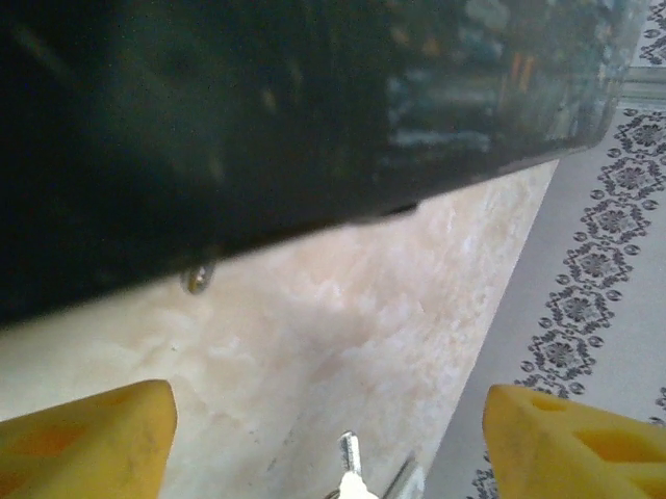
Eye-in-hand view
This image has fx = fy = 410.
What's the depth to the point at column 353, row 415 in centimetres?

25.4

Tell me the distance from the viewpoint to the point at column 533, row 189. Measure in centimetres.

42.9

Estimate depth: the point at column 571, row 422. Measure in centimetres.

7.2

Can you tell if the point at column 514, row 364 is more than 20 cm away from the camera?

Yes

